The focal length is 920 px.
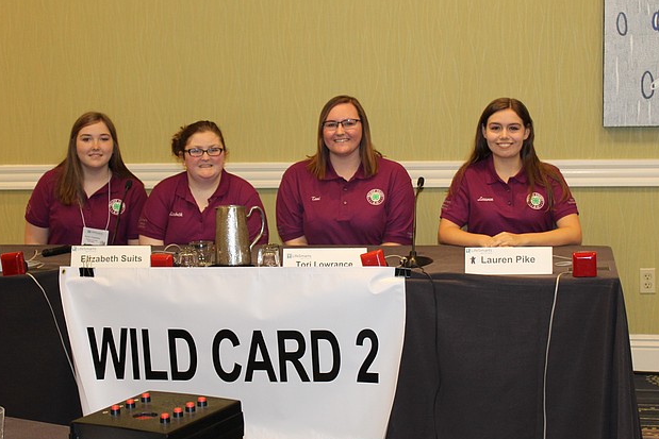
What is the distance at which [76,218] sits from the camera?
146 inches

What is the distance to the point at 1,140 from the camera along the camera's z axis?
472 cm

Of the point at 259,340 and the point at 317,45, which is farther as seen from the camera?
the point at 317,45

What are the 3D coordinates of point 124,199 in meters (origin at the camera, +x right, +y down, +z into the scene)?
(-0.80, -0.08, 3.57)

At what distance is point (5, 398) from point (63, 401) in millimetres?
198

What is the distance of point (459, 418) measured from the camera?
2656 mm

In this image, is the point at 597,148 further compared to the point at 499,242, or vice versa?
the point at 597,148

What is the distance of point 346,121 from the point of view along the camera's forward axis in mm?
3578

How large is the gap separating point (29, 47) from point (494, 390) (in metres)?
3.15

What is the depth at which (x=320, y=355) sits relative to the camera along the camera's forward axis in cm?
256

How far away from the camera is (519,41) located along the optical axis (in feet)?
13.9

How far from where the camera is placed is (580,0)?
13.7ft

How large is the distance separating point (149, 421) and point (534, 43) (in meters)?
3.28

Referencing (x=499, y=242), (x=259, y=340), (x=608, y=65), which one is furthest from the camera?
(x=608, y=65)

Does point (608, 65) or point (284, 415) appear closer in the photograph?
point (284, 415)

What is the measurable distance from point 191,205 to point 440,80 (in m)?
1.41

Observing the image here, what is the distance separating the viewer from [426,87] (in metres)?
4.34

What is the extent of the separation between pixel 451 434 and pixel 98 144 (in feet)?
6.22

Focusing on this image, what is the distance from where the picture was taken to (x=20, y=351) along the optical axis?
2879 mm

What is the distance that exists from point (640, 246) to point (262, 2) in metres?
2.11

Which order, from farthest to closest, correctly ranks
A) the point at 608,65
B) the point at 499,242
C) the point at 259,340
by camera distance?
the point at 608,65, the point at 499,242, the point at 259,340

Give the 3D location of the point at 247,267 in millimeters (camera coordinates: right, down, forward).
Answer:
(-237, 138, 2652)

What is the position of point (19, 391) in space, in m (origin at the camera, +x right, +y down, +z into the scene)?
(-0.98, 0.55, 2.88)
